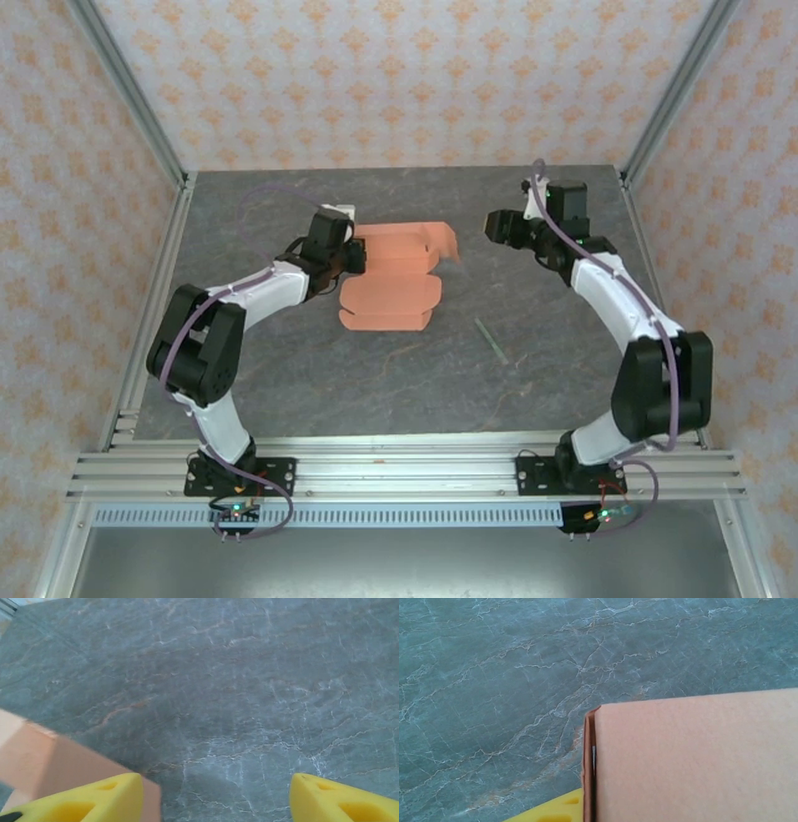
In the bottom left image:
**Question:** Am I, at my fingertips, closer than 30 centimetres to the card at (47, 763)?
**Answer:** Yes

